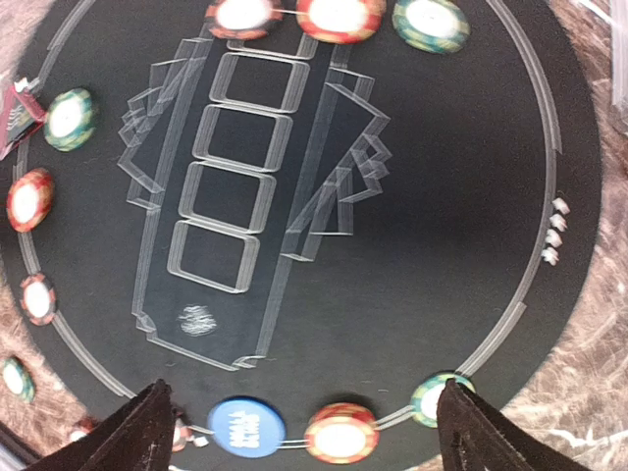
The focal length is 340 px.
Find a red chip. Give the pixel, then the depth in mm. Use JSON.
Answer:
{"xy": [340, 434], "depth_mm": 176}

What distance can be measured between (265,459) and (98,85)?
28.7 cm

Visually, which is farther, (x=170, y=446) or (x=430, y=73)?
(x=430, y=73)

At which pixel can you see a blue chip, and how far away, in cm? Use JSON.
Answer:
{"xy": [246, 427], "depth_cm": 19.2}

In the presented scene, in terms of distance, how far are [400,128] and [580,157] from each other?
0.130 meters

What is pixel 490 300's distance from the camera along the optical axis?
179 mm

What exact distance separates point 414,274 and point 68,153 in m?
0.246

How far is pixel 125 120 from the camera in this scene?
0.625 ft

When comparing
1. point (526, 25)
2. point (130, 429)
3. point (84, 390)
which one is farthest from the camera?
point (84, 390)

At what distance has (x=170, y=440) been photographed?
0.086 meters

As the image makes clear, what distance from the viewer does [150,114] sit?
0.189 metres

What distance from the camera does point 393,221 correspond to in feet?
0.595

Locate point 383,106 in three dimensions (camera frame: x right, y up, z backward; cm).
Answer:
(4.4, 7.3, -17.7)

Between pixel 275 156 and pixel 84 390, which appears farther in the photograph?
pixel 84 390

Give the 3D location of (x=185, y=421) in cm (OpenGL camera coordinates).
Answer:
(-8.3, -12.9, -20.0)

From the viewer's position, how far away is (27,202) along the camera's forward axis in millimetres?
187

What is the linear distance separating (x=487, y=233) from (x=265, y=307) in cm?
13.7

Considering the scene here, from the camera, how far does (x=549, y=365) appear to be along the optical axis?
0.179m

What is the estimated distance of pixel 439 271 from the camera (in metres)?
0.181
